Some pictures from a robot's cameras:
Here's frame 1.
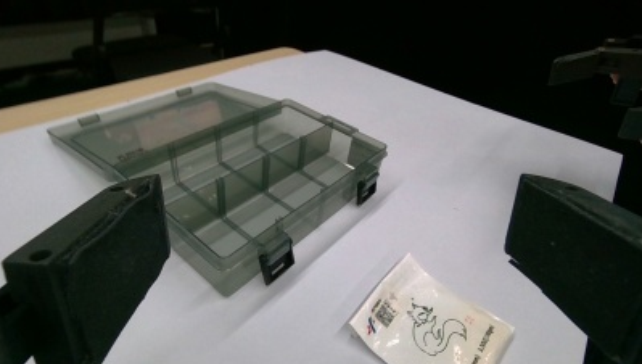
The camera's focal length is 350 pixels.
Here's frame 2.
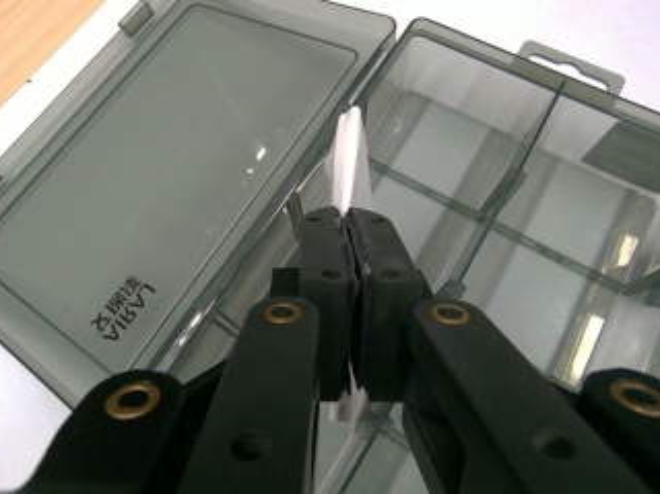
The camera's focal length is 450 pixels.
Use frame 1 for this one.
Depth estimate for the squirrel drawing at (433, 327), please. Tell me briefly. About 8.9 in.
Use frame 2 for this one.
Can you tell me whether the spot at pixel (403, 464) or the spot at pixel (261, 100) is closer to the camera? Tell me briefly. The spot at pixel (403, 464).
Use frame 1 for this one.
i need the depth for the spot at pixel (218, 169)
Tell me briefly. The camera is 13.1 in from the spot at pixel (218, 169).
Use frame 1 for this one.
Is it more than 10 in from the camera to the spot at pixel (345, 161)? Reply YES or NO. YES
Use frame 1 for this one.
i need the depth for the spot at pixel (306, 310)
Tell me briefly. The spot at pixel (306, 310) sits about 9.0 in away.
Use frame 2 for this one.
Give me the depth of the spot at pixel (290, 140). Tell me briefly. Somewhere near 8.2 in.
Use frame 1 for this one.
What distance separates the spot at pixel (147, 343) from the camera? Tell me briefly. 7.7 in, roughly.
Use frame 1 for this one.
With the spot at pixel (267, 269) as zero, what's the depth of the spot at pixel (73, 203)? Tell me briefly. Around 1.8 in deeper.
